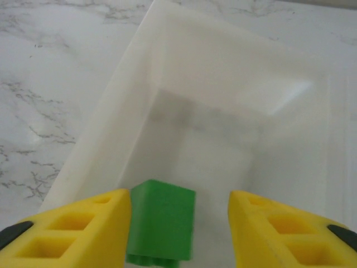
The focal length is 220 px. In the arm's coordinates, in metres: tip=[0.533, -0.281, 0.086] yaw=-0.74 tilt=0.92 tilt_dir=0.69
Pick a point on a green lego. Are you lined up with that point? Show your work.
Green lego: at (161, 223)
Where the gripper would land if lowered vertically: (175, 203)
Offset right in the picture ≈ -0.005 m
Offset up in the picture ≈ -0.009 m
Picture right, in the arm's axes = (cos(yaw), sin(yaw)) = (cos(-0.74), sin(-0.74)) = (0.738, -0.674)
Picture up, in the arm's axes = (-sin(yaw), cos(yaw)) = (0.674, 0.738)
Move = offset right * picture right + offset up * picture up = -0.005 * (0.738, -0.674) + (-0.009) * (0.674, 0.738) = (-0.010, -0.003) m
Target = tip + move = (0.533, -0.281) + (-0.010, -0.003) = (0.523, -0.284) m
Length of the move = sqrt((-0.010)^2 + (-0.003)^2) = 0.010 m
Lined up (within 0.02 m)? 0.010 < 0.02, so yes
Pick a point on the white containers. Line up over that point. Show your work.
White containers: at (128, 100)
Where the gripper would land if lowered vertically: (175, 203)
Offset right in the picture ≈ -0.026 m
Offset up in the picture ≈ 0.046 m
Picture right, in the arm's axes = (cos(yaw), sin(yaw)) = (cos(-0.74), sin(-0.74)) = (0.738, -0.674)
Picture up, in the arm's axes = (-sin(yaw), cos(yaw)) = (0.674, 0.738)
Move = offset right * picture right + offset up * picture up = -0.026 * (0.738, -0.674) + 0.046 * (0.674, 0.738) = (0.012, 0.051) m
Target = tip + move = (0.533, -0.281) + (0.012, 0.051) = (0.545, -0.230) m
Length of the move = sqrt(0.012^2 + 0.051^2) = 0.052 m
Lined up to begin with (within 0.02 m)? 0.052 >= 0.02, so no
